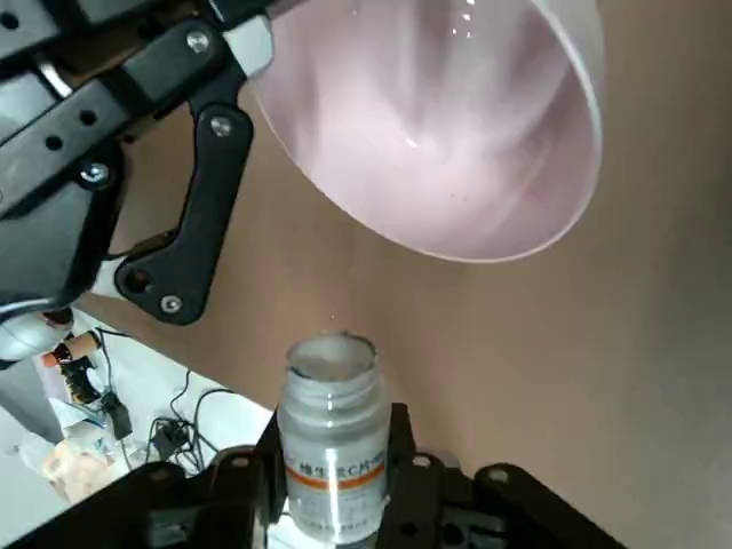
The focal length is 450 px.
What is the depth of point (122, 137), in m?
0.102
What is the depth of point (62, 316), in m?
0.179
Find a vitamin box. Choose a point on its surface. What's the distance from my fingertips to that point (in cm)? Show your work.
Where the fingertips would meet: at (344, 424), depth ≈ 15.6 cm
Vitamin box: at (334, 429), depth ≈ 11.8 cm
Forward = object depth - fingertip depth = 11.8 - 15.6 = -3.8 cm
Right of the fingertips ≈ -0.1 cm
Down from the fingertips ≈ -1.1 cm
Straight-line distance = √(forward² + right² + down²) = √((-3.8)² + (-0.1)² + (-1.1)²) = 4.0 cm
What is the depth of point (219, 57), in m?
0.100
